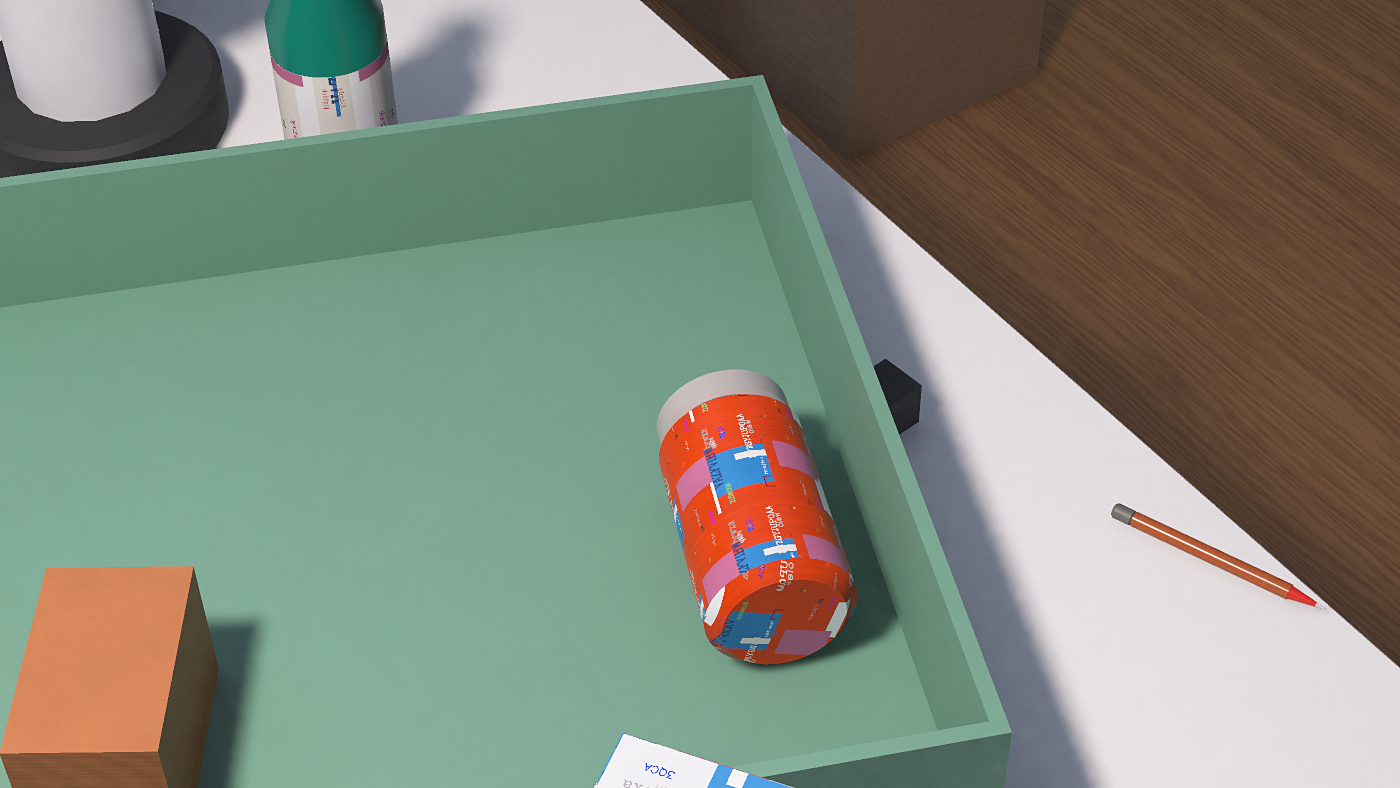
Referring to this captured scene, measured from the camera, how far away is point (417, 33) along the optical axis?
4.154ft

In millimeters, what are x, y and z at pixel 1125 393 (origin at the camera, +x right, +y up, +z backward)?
(358, 0, -1950)

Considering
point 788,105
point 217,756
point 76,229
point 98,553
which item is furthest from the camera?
point 788,105

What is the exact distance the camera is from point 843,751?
83.1 cm

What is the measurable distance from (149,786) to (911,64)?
4.626 feet

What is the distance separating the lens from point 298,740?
0.925m

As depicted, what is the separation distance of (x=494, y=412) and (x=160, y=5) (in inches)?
15.08

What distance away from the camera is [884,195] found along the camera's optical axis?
213.6 centimetres

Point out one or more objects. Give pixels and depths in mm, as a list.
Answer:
- jar (753, 519): 923 mm

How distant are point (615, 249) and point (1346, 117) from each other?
1.278 metres

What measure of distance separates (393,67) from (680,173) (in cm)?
20.0

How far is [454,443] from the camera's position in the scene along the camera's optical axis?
104.1cm

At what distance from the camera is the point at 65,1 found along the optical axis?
1.107 metres

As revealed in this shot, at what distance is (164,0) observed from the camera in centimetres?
129.0

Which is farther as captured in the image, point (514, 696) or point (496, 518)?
point (496, 518)

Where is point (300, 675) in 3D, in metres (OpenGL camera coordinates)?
(-0.164, -0.115, -0.948)

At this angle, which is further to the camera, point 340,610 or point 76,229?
point 76,229

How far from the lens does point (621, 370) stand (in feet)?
3.522
